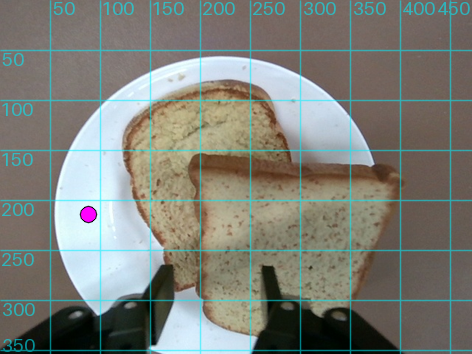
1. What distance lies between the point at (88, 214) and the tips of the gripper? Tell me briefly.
approx 9.9 cm
